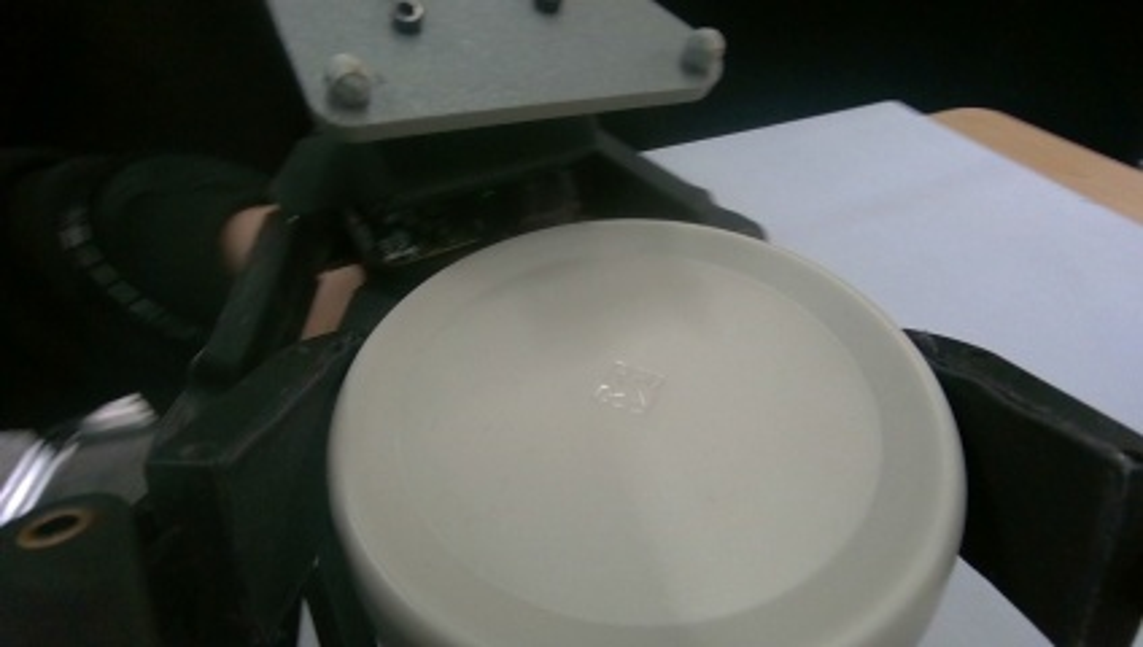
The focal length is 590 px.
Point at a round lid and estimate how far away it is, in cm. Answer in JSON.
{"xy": [645, 448], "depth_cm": 7.1}
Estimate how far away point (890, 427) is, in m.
0.07
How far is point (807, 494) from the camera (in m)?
0.07
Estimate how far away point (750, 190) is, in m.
0.44
